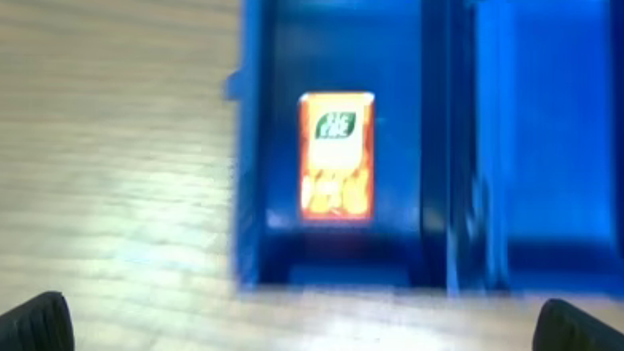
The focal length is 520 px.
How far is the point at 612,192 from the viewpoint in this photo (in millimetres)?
277

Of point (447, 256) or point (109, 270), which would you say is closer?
point (447, 256)

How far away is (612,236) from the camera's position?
0.903 ft

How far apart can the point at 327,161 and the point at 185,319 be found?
11.2 cm

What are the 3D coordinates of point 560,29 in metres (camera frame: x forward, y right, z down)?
(0.280, 0.135, -0.079)

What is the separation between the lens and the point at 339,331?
27.3 centimetres

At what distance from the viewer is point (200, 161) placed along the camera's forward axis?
275 millimetres

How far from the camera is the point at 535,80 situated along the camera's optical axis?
27.9 centimetres

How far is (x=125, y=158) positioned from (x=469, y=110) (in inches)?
6.96

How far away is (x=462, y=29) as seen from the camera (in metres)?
0.216

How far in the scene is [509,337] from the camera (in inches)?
10.82

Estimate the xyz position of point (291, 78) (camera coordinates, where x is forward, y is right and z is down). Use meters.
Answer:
(0.275, -0.011, -0.052)

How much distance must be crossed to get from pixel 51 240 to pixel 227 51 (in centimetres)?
13.7

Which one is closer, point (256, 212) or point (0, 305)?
point (256, 212)

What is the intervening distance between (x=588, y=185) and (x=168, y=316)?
0.752 feet

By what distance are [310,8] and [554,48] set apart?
134 millimetres

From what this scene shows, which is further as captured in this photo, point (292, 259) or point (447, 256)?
point (292, 259)

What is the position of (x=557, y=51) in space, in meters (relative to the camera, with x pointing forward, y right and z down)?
(0.279, 0.132, -0.067)

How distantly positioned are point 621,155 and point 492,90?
12.0cm

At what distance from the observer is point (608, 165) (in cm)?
27.7

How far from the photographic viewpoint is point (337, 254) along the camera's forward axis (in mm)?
267
